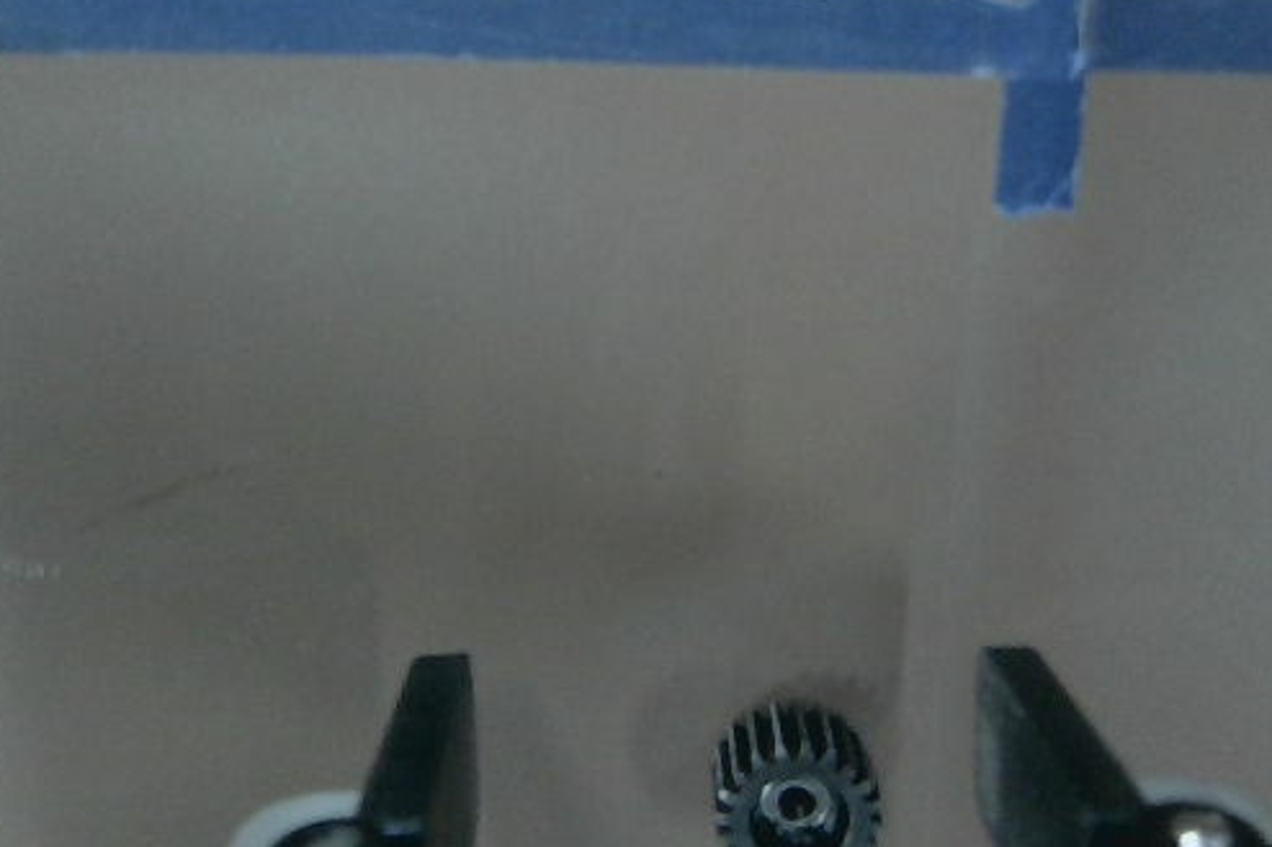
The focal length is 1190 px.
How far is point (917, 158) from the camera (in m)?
0.148
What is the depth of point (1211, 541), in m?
0.157
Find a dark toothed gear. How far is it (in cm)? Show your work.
Position in the image: (794, 789)
Opposite edges: (717, 800), (876, 788)
Size in the image = √((876 − 717)² + (800 − 788)²) = 159 px
True size ≈ 2.1 cm
Depth = focal length × true size / size in the image = 1190 × 2.1 / 159 = 15.7 cm
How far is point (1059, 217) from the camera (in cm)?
14.9
